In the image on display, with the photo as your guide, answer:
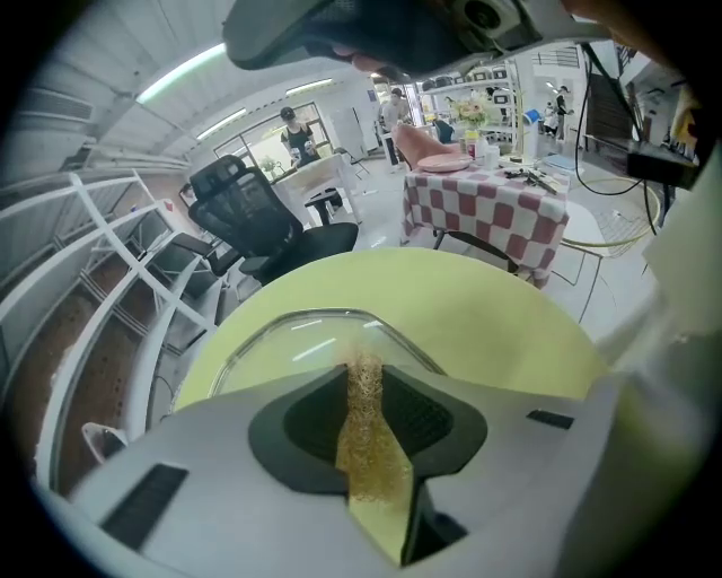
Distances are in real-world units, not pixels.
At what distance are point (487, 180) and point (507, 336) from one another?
0.615 meters

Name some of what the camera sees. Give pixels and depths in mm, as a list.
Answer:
- lid [299,338]: 200 mm

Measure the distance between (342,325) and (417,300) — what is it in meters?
0.089

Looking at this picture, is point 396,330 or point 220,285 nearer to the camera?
point 396,330

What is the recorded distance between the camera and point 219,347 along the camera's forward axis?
238 millimetres

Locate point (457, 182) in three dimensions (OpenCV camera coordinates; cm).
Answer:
(34.0, -36.8, 51.1)

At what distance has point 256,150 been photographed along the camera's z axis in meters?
3.904

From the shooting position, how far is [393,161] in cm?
299.9

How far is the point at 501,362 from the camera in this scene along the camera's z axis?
0.375 feet

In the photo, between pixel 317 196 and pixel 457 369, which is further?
pixel 317 196

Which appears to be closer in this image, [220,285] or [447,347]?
[447,347]

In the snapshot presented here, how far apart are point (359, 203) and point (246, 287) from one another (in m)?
1.955

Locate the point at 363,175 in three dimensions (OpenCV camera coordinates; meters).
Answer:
(0.034, -2.507, 3.517)

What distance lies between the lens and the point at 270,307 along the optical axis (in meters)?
0.260

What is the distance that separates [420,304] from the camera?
181 millimetres

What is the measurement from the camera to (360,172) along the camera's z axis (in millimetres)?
3749

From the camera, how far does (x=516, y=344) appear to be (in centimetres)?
11.8

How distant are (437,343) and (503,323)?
0.229 ft
